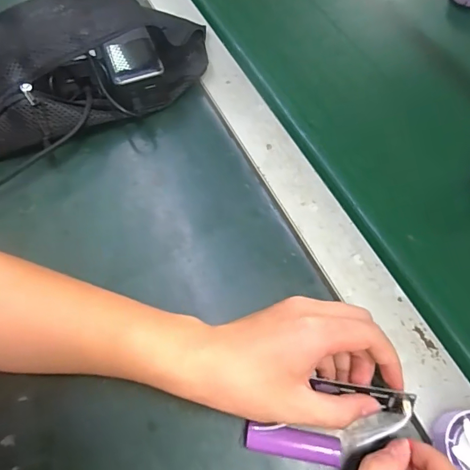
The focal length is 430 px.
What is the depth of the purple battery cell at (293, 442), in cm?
30.4
